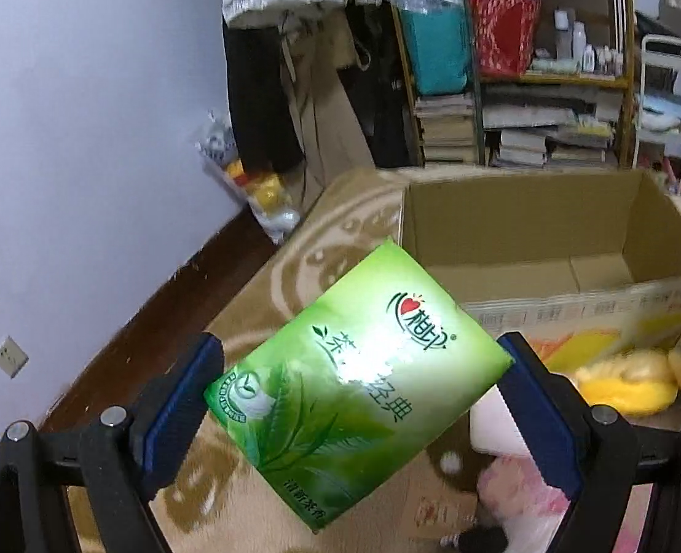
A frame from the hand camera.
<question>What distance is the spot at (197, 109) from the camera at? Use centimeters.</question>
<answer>106.3</answer>
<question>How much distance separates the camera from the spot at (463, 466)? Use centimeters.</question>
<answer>24.8</answer>
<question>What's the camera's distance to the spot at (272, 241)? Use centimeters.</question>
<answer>134.2</answer>
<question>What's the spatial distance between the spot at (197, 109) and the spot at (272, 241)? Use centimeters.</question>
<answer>53.0</answer>
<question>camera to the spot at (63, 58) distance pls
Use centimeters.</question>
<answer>66.6</answer>
